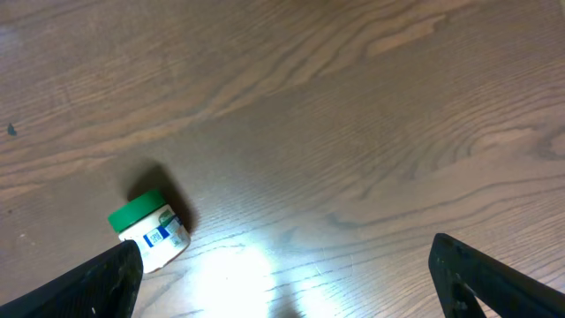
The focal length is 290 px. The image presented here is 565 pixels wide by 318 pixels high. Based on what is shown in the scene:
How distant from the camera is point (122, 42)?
0.38 metres

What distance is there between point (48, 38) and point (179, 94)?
0.18 meters

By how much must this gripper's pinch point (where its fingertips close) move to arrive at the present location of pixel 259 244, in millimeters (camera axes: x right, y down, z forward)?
(-29, 85, 304)

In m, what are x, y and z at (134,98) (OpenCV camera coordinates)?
(-0.194, -0.079, 0.380)

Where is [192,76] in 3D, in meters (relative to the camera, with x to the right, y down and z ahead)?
(-0.116, -0.109, 0.381)

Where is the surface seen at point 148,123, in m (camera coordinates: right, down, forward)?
(-0.176, -0.046, 0.383)

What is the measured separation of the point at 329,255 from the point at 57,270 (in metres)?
0.38

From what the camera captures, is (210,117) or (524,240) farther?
(524,240)

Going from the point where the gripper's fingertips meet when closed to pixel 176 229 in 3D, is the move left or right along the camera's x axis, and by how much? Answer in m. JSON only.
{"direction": "left", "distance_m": 0.123}

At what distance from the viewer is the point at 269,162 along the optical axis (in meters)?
0.39

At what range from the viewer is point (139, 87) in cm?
37.9

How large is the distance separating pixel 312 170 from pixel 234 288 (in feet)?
0.65

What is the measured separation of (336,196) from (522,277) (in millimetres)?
336

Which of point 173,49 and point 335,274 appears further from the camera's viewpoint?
point 335,274

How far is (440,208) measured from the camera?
406mm

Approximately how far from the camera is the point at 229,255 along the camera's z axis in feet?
1.31

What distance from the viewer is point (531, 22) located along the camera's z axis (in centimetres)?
39.5

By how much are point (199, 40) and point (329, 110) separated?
0.20 m

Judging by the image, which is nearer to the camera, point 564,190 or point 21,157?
point 21,157

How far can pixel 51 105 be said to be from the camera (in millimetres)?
377

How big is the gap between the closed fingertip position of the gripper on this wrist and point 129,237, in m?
0.28

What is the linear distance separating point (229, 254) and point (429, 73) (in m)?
0.37

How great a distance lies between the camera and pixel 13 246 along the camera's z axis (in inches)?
15.21

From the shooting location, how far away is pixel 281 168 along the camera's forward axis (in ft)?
1.29

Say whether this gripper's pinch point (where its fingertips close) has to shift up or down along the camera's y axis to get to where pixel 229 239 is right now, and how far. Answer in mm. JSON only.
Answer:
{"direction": "down", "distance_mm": 79}
